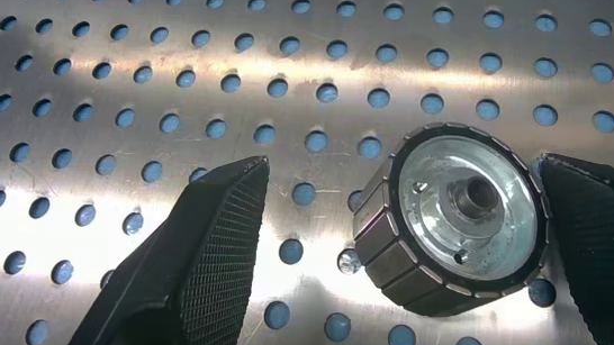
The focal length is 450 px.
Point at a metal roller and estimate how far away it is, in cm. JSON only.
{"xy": [456, 217], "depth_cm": 9.2}
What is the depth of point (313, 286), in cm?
11.3
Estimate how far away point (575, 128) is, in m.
0.125
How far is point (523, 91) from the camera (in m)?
0.132
